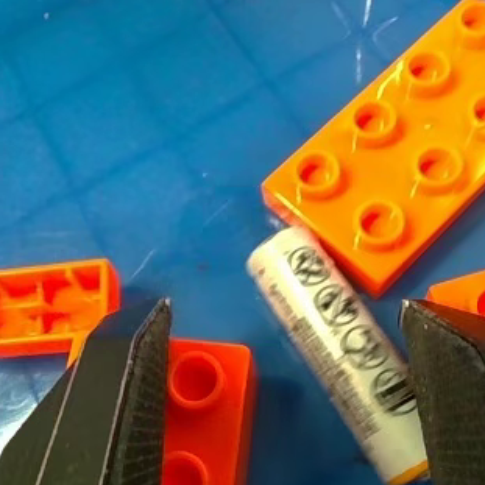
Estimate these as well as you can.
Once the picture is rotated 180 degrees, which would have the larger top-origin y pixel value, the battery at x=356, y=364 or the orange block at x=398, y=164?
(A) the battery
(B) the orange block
B
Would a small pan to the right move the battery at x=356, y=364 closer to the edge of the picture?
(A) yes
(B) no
B
